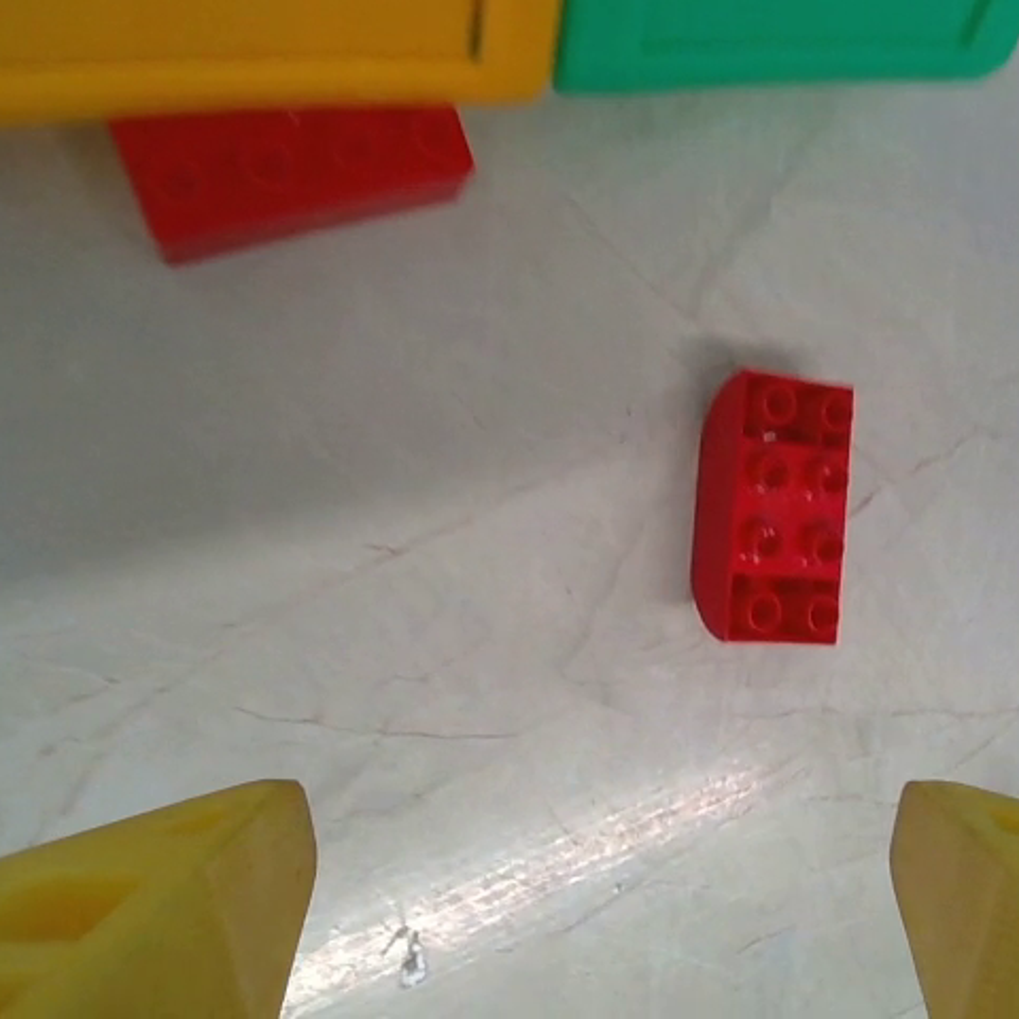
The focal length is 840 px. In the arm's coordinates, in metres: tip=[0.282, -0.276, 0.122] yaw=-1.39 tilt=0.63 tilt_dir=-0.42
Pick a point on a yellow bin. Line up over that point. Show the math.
Yellow bin: pixel (11, 62)
Going straight down, the gripper lands at: (428, 693)
Offset right in the image ≈ -0.074 m
Offset up in the image ≈ 0.108 m
Image right, in the arm's axes = (cos(yaw), sin(yaw)) = (cos(-1.39), sin(-1.39)) = (0.180, -0.984)
Image up, in the arm's axes = (-sin(yaw), cos(yaw)) = (0.984, 0.180)
Move = offset right × image right + offset up × image up = -0.074 × (0.180, -0.984) + 0.108 × (0.984, 0.180) = (0.093, 0.092) m
New position = tip + move = (0.282, -0.276) + (0.093, 0.092) = (0.375, -0.184) m
Length of the move = √(0.093² + 0.092²) = 0.131 m
Lined up before moving (within 0.02 m)? 0.131 ≥ 0.02, so no
